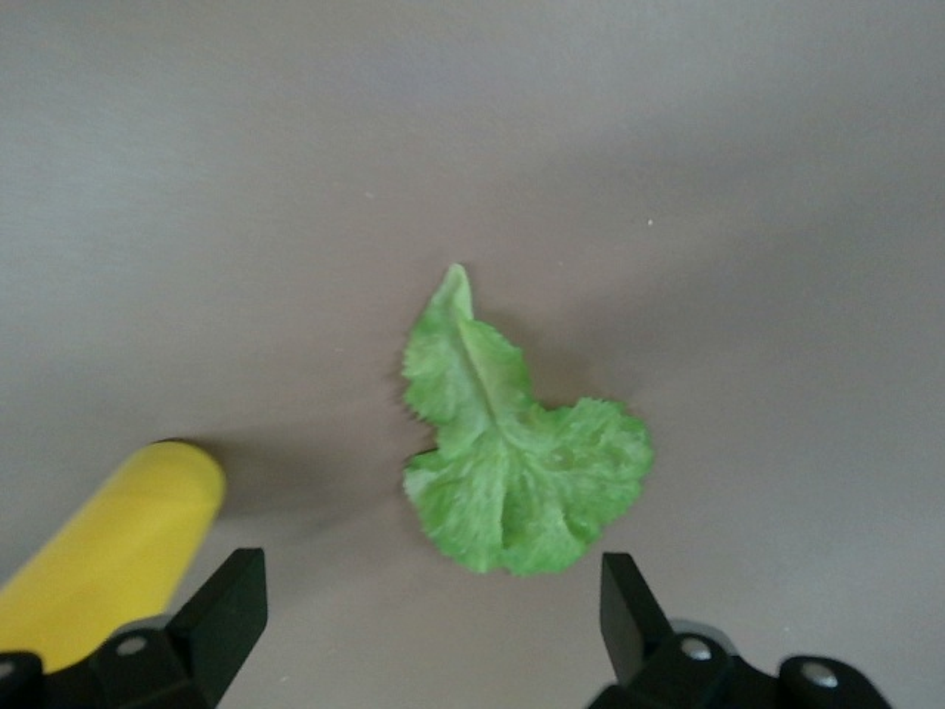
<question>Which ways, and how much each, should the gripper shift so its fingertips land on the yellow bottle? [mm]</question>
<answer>left 110 millimeters, down 14 millimeters and forward 22 millimeters</answer>
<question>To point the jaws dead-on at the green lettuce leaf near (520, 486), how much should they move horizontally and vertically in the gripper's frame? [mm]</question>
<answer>right 35 millimeters and down 22 millimeters</answer>
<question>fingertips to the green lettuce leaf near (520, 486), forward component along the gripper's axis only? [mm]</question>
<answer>128 millimeters</answer>
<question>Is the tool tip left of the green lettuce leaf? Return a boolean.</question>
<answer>true</answer>
